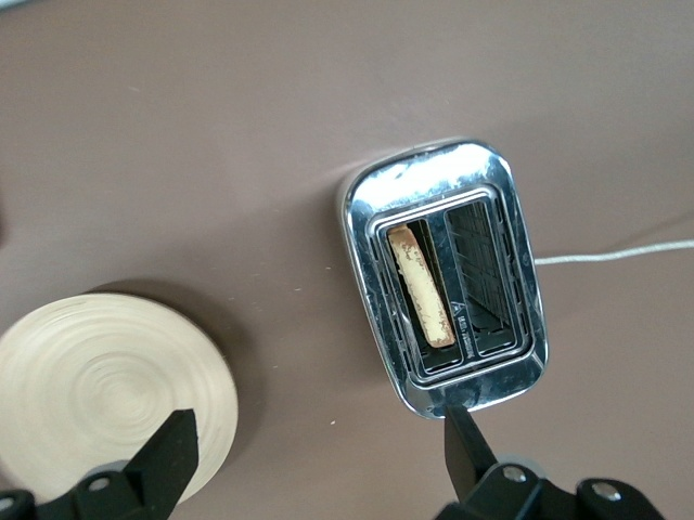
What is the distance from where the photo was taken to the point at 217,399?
1.736 ft

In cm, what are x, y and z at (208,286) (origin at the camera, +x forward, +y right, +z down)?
(53.9, -18.1, 3.2)

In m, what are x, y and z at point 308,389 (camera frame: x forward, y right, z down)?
(0.573, -0.056, 0.175)

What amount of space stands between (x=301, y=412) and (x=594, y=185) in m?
0.496

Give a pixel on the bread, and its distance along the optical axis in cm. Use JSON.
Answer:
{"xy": [422, 287], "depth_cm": 36.6}

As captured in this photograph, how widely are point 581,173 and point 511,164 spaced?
0.317ft

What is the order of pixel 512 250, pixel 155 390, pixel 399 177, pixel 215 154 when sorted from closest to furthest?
pixel 399 177, pixel 512 250, pixel 215 154, pixel 155 390

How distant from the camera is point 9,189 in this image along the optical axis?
1.633ft

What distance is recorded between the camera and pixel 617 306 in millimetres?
580

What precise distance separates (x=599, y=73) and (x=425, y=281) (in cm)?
38.4

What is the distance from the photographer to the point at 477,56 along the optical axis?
50.5 centimetres

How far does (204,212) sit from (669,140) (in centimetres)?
60.4

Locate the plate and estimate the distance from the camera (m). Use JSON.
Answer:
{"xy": [104, 384], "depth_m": 0.533}

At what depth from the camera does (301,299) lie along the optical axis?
54.8 centimetres

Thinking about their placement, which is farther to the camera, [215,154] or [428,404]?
[215,154]

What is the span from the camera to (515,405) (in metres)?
0.598

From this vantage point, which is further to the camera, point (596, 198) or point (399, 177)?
point (596, 198)

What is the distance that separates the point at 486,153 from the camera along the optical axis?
13.68 inches

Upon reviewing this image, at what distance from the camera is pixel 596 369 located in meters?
0.597

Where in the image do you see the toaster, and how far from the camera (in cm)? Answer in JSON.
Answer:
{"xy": [444, 195], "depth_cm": 35.0}
